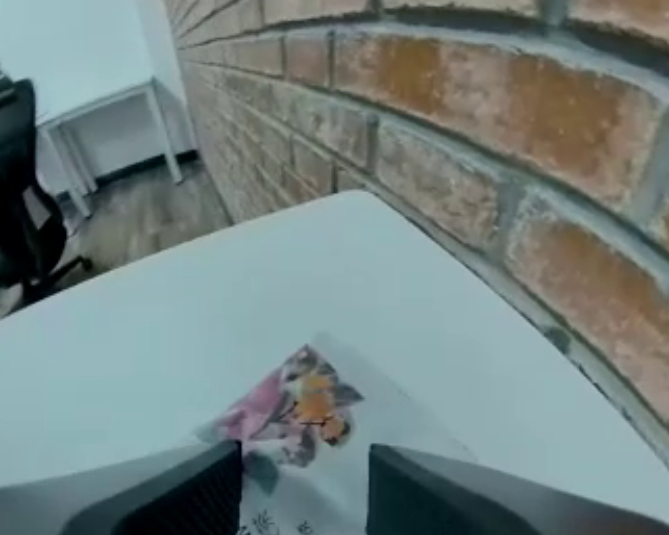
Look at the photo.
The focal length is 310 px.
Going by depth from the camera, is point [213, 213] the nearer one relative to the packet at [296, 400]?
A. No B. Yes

A

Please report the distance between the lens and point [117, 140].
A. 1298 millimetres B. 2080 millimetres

B

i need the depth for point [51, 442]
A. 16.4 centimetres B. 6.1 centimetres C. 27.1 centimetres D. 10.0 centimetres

D

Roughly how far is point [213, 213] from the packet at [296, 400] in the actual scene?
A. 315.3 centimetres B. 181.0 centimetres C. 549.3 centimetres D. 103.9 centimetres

B

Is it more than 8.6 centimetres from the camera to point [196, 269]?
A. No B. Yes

B

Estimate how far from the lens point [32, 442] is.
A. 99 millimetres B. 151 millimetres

A

